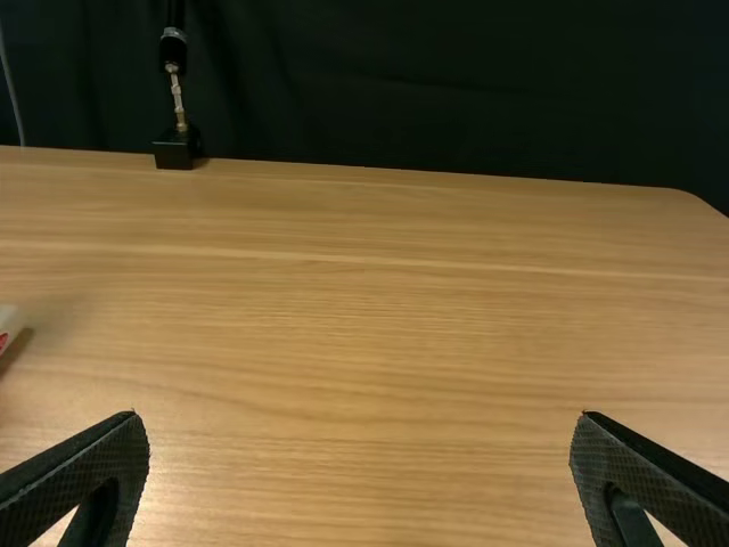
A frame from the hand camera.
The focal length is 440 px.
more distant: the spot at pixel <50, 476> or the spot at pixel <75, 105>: spot at pixel <75, 105>
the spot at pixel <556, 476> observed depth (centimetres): 25.0
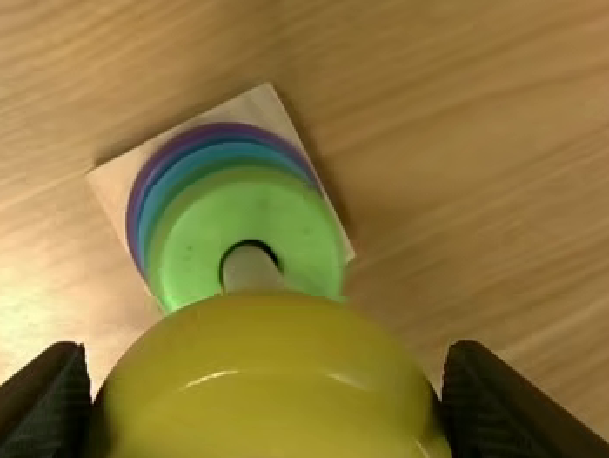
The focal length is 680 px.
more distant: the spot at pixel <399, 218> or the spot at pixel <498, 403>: spot at pixel <399, 218>
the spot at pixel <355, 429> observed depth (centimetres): 8.3
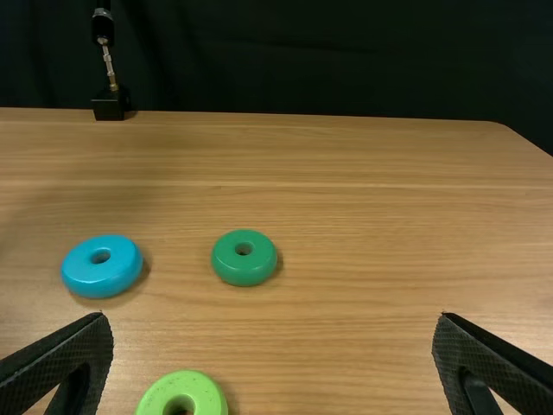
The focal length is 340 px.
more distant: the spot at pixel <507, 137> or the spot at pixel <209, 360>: spot at pixel <507, 137>
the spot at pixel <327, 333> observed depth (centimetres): 25.5
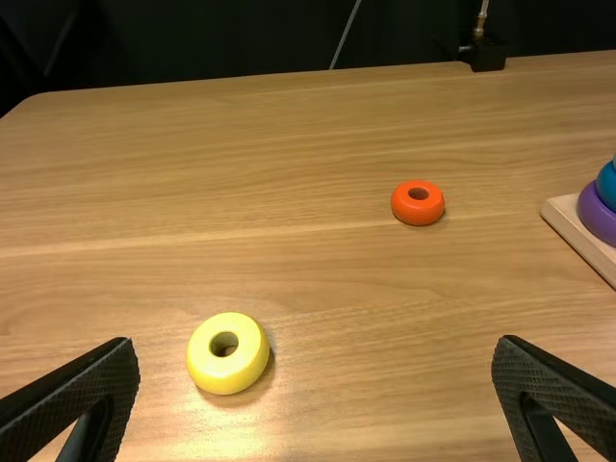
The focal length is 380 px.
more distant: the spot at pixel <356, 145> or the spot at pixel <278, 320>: spot at pixel <356, 145>
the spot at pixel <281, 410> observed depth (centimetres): 20.6
